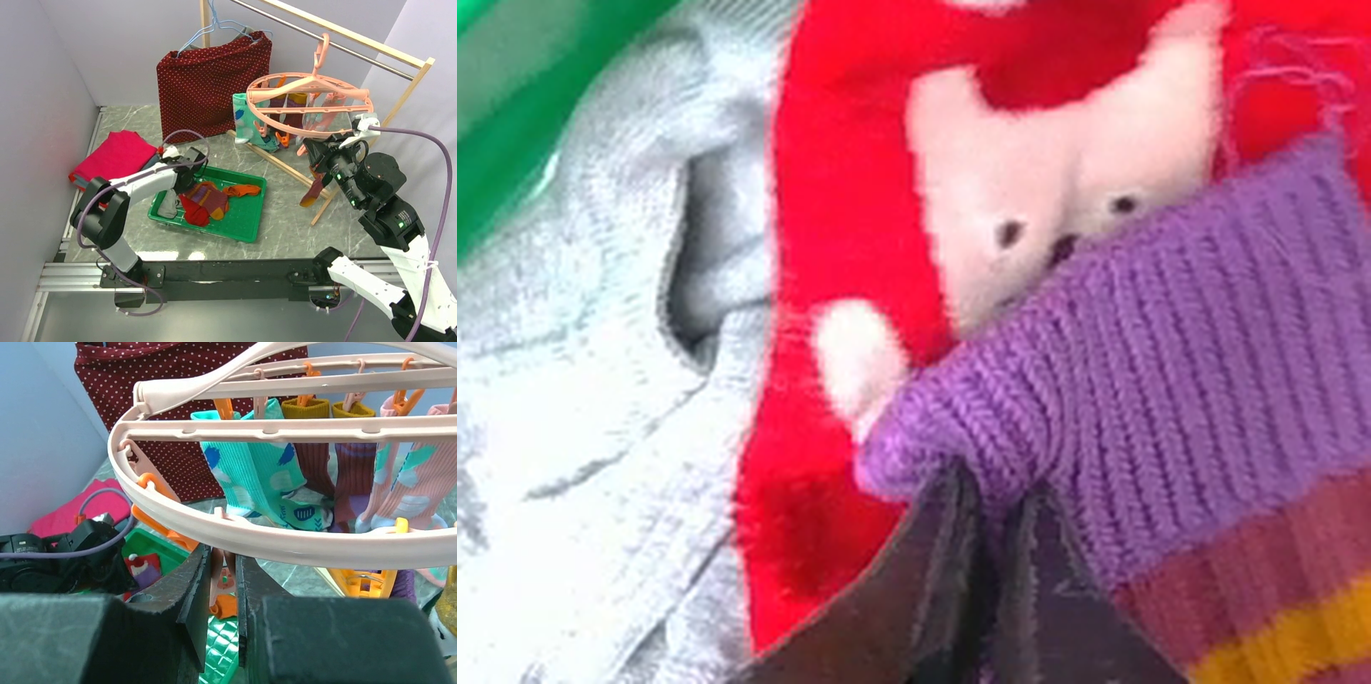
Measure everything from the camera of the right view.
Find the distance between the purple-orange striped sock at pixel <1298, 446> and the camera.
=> 14.5 cm
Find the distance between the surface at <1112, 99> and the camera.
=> 14.0 cm
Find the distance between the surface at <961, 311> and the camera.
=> 14.5 cm
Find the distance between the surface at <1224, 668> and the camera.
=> 14.7 cm
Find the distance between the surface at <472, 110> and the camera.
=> 13.2 cm
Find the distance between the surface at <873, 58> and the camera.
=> 13.1 cm
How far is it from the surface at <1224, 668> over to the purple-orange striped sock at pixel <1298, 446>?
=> 2.7 cm
